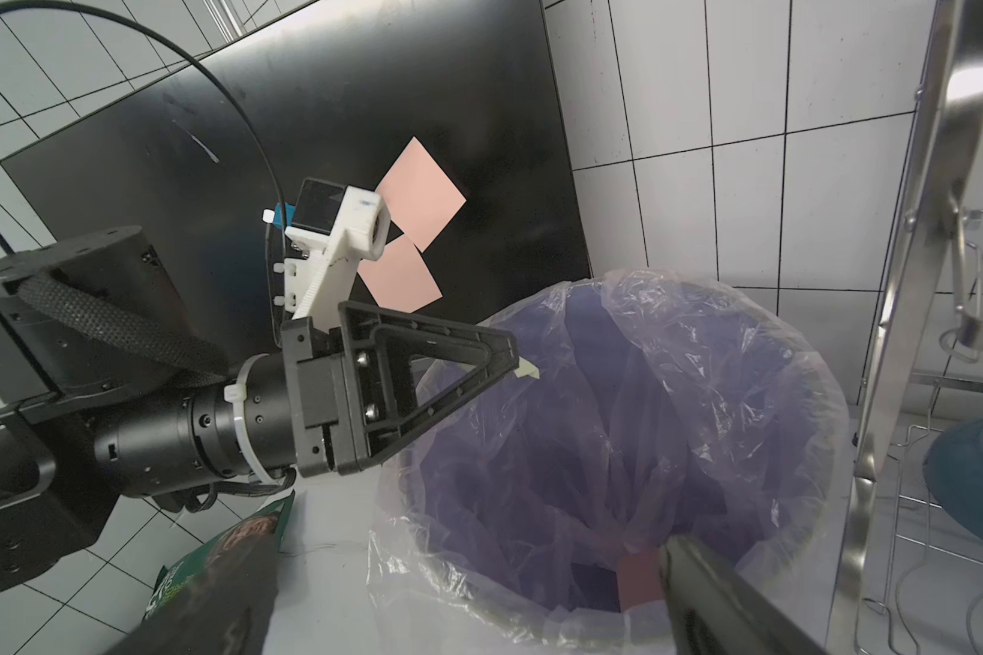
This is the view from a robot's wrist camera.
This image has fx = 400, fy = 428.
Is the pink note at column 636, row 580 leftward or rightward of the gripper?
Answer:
right
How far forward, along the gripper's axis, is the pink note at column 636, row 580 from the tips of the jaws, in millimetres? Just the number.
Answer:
157
